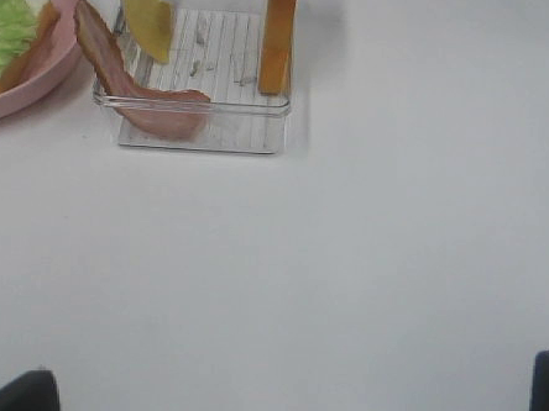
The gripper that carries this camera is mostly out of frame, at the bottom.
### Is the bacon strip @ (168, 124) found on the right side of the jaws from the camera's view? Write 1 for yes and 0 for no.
0

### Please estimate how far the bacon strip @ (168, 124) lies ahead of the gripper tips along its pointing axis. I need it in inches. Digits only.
13.3

